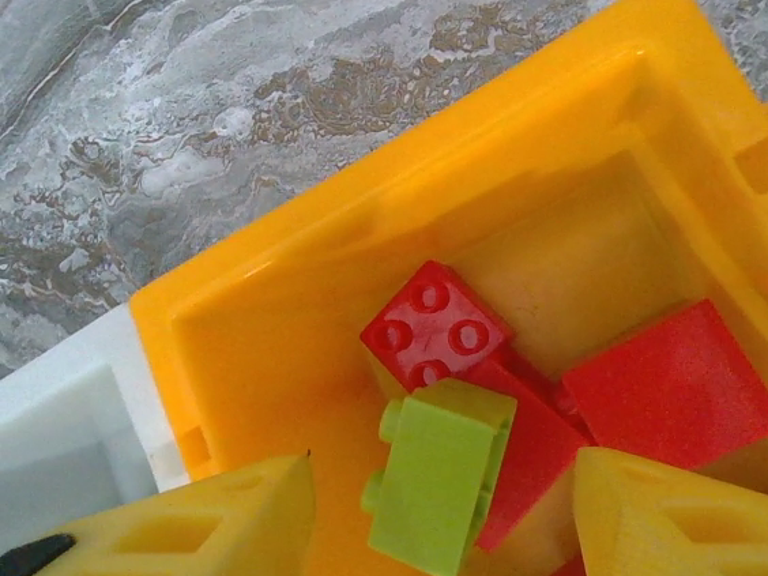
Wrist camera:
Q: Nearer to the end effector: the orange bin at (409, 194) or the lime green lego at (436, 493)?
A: The lime green lego
